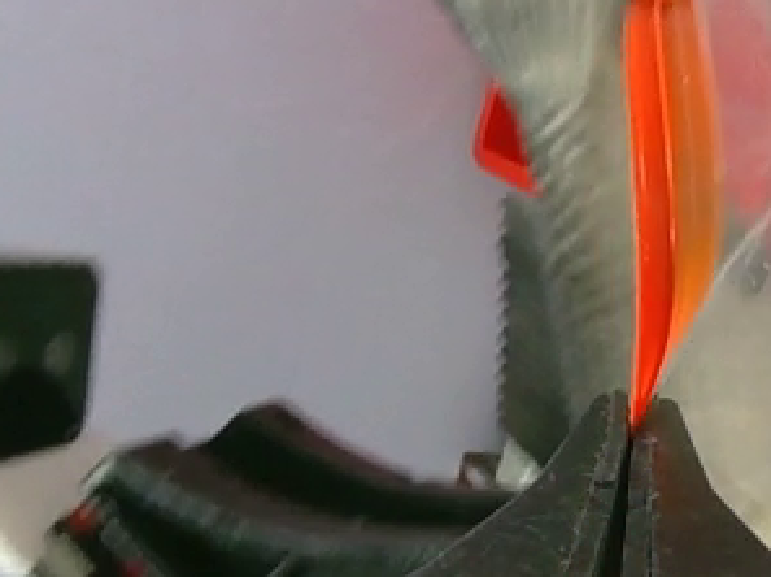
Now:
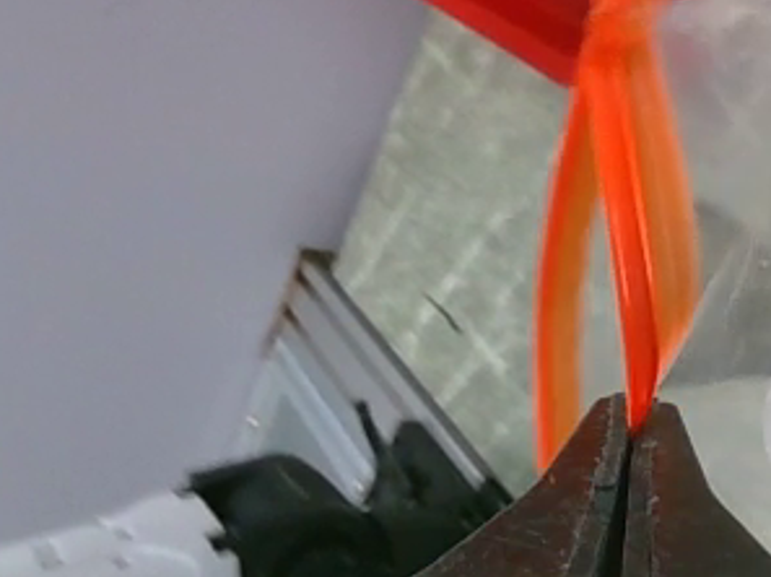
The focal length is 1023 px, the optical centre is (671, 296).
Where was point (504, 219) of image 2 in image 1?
hidden
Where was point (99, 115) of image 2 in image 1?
[271, 348]
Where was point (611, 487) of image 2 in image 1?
on the gripper
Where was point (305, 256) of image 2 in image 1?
[468, 461]
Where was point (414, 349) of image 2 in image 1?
hidden
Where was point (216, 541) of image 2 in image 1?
out of view
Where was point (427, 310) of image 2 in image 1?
hidden
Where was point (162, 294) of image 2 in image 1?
hidden
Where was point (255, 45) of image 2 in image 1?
[410, 265]
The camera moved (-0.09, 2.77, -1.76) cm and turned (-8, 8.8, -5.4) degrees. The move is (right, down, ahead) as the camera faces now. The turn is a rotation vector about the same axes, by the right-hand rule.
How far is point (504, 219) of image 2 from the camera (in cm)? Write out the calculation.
Match in image 1: hidden, so can't triangulate
Estimated depth ≈ 59.5 cm
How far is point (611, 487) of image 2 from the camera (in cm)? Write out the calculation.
Match in image 1: it moves with the camera, so can't triangulate
Estimated depth ≈ 10.8 cm
